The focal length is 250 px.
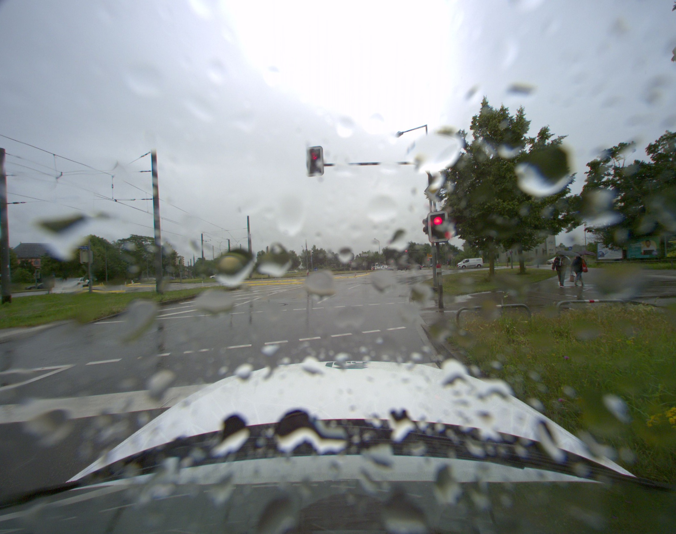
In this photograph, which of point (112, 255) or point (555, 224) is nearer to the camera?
point (555, 224)

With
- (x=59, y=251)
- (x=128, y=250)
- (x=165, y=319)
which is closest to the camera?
(x=165, y=319)

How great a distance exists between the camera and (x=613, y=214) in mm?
32964

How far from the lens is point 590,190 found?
36.4 metres

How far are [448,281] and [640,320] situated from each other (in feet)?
47.0

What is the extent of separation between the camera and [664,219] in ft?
109

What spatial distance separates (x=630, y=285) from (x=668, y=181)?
3936 cm

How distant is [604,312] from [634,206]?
43586 mm

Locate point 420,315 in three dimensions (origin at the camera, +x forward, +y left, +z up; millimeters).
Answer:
(7532, -2327, -1459)

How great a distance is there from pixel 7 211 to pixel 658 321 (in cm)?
2667

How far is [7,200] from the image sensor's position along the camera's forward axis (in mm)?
14362

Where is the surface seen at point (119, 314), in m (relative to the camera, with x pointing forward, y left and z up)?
(8.47, 7.47, -1.61)

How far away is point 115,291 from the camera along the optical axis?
71.0 ft

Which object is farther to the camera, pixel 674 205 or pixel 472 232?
pixel 674 205

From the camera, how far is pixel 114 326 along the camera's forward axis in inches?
333

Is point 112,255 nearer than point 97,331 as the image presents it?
No

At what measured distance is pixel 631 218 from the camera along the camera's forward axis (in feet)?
106

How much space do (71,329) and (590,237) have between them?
56351 millimetres

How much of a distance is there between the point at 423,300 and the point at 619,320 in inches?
251

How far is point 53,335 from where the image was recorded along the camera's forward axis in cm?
628

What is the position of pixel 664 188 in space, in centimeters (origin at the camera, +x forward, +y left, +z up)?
(3093, -3938, 926)

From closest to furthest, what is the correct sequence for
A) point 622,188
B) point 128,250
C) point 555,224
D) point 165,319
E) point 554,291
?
point 165,319
point 554,291
point 555,224
point 622,188
point 128,250

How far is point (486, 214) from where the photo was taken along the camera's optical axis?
14.5m
